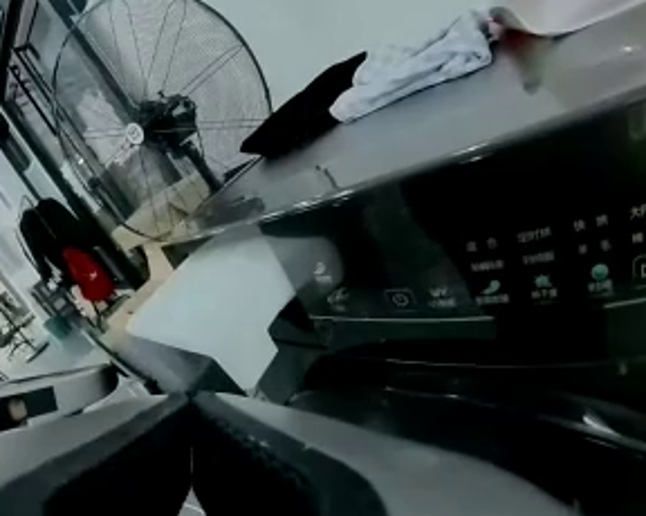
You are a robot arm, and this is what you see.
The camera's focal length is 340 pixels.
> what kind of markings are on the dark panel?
small light icons and chinese characters
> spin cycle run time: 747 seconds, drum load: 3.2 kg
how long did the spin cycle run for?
the spin cycle ran for 747 seconds.
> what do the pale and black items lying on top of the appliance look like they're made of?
they look like they're made of soft fabric.
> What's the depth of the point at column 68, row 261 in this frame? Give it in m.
2.508 meters
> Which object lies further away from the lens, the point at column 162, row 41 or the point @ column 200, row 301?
The point at column 162, row 41
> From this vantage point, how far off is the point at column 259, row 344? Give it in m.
0.252 meters
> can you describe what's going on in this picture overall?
it's a tilted view of a room with a grey-topped appliance that has a dark control panel, and some black and pale cloth lying on top. a big round fan stands behind it on the left, with something black and red further back. dark gripper fingers show along the bottom.
